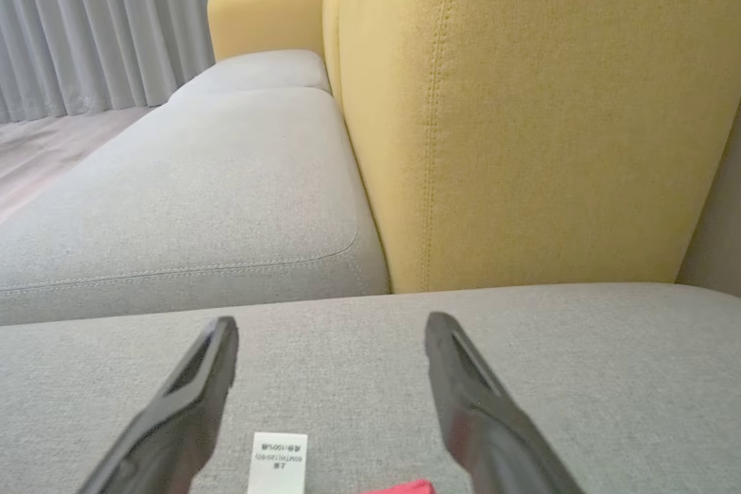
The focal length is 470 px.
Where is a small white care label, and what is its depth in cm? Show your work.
Pixel: (278, 468)
Edge pixels: (249, 466), (306, 471)
Apparent size = √((306 - 249)² + (471 - 466)²) = 57 px
Actual size ≈ 2.6 cm
Distance from the camera = focal length · actual size / apparent size = 470 · 2.6 / 57 = 21.4 cm
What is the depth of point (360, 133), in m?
0.816
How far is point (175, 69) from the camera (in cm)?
334.1
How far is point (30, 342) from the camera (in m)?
0.366
